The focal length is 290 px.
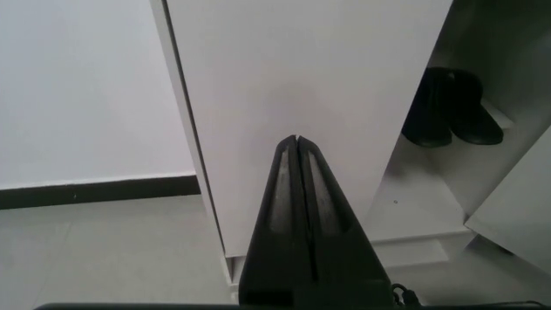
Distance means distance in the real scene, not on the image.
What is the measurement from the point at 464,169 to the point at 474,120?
7.50 inches

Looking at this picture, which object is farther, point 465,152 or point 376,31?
point 465,152

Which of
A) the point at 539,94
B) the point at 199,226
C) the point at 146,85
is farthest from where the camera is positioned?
the point at 199,226

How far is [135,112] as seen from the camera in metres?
0.620

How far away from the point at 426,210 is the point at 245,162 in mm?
467

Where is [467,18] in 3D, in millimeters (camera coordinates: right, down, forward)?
(384, -272, 565)

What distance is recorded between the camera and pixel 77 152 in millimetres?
674

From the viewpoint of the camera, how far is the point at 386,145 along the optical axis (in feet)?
1.232

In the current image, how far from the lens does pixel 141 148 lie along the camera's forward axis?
689mm

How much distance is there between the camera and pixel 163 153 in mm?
708

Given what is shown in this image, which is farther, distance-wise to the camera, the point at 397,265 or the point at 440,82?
the point at 397,265

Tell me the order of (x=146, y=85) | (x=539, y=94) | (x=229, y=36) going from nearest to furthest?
(x=229, y=36)
(x=539, y=94)
(x=146, y=85)

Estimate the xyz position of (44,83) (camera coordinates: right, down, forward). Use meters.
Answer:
(-0.459, -0.142, 0.555)

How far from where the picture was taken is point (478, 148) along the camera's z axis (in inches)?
21.97

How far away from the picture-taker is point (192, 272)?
2.177 ft

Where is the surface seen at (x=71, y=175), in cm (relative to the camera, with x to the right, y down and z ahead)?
(-52.4, 5.4, 72.1)

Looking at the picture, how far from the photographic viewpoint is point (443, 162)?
2.200ft

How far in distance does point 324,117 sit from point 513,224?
450 mm

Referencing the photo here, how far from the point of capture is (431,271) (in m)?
0.682

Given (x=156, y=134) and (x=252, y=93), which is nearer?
(x=252, y=93)

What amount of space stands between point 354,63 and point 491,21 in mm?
417

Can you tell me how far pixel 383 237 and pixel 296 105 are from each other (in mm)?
399

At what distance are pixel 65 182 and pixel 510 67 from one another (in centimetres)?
100.5
